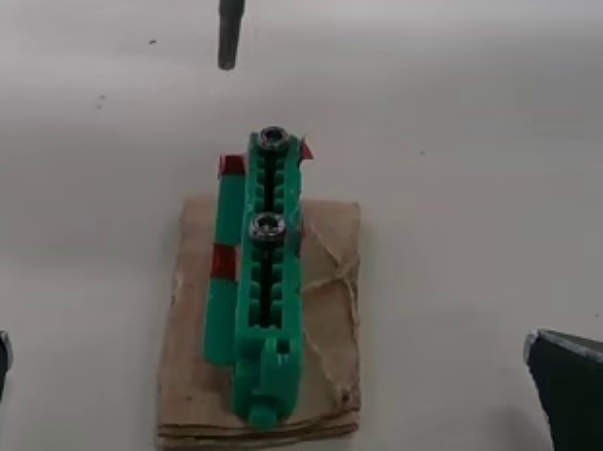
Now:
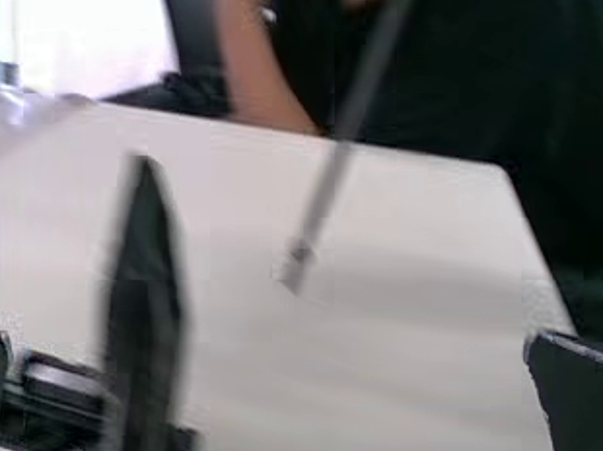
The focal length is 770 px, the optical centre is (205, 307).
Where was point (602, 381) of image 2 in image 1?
on the gripper
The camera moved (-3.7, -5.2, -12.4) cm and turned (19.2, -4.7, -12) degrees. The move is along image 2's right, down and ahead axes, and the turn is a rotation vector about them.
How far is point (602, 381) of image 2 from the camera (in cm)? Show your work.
Match in image 1: it moves with the camera, so can't triangulate
Estimated depth ≈ 8.3 cm
